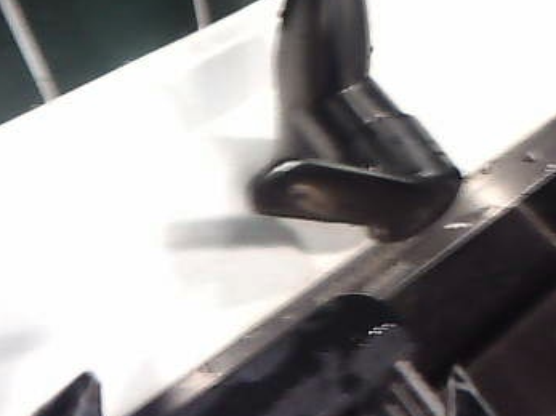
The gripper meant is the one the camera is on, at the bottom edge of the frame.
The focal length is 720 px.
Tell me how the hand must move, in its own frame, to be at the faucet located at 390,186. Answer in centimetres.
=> right by 2.4, then down by 6.5, then forward by 14.0
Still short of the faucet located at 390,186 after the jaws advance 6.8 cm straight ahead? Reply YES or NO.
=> YES
